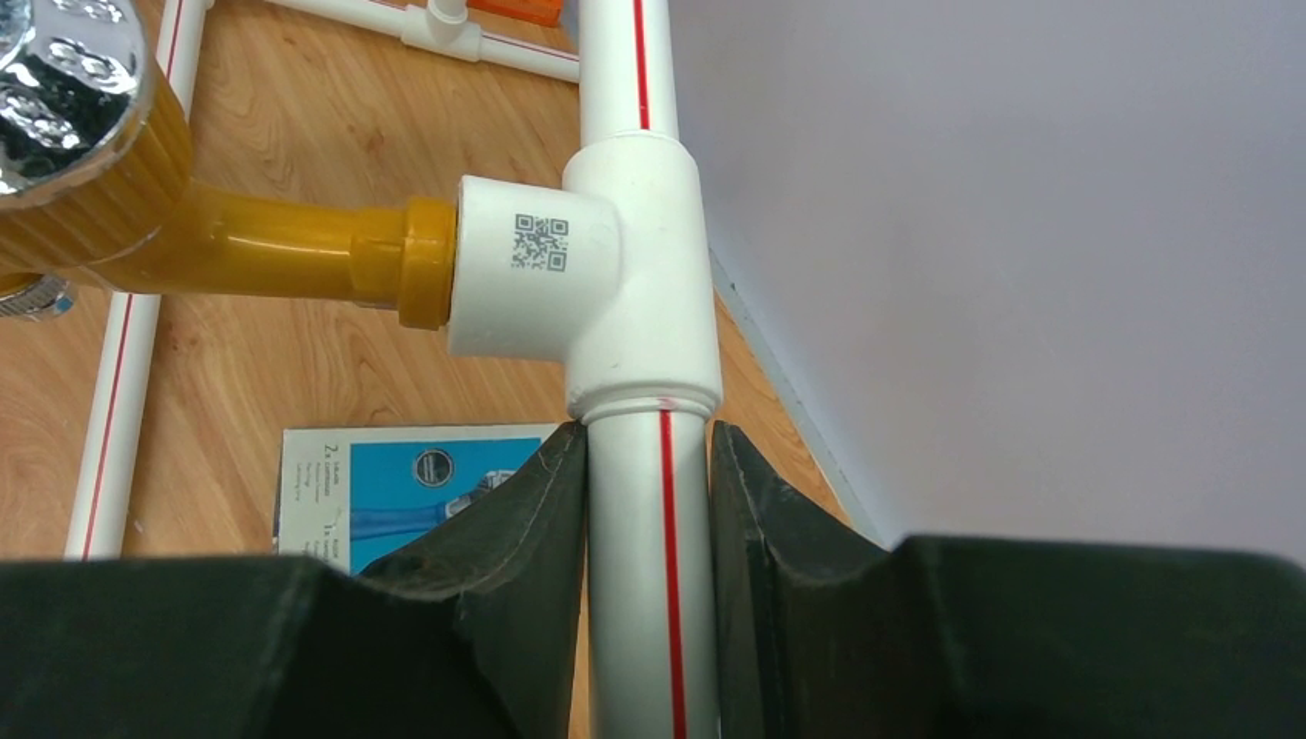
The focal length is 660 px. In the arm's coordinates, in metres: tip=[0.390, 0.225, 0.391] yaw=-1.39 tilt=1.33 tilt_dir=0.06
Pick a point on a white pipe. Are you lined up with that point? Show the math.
White pipe: at (97, 524)
Going straight down, the gripper lands at: (620, 445)
Error right in the image ≈ -0.181 m
Error up in the image ≈ 0.027 m, ignoring height (the point only appears below the landing spot because of the viewpoint)
Image right, in the arm's axes = (cos(yaw), sin(yaw)) = (cos(-1.39), sin(-1.39)) = (0.180, -0.984)
Image up, in the arm's axes = (-sin(yaw), cos(yaw)) = (0.984, 0.180)
Move = error right × image right + error up × image up = -0.181 × (0.180, -0.984) + 0.027 × (0.984, 0.180) = (-0.006, 0.183) m
New position = tip + move = (0.390, 0.225) + (-0.006, 0.183) = (0.384, 0.408) m
Distance to move = √((-0.006)² + 0.183²) = 0.183 m
Lined up (within 0.02 m)? 0.183 ≥ 0.02, so no
